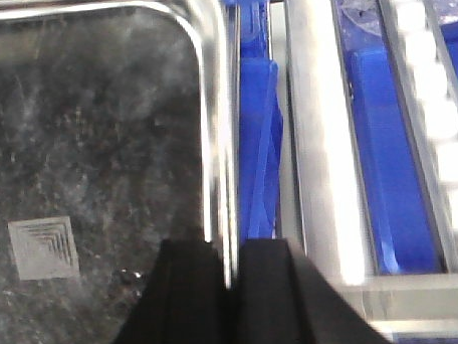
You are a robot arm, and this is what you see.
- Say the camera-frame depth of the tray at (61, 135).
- 6.4 inches
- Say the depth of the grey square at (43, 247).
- 6.1 inches
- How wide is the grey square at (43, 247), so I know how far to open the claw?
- 0.8 inches
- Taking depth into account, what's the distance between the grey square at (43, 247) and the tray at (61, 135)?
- 1.4 inches
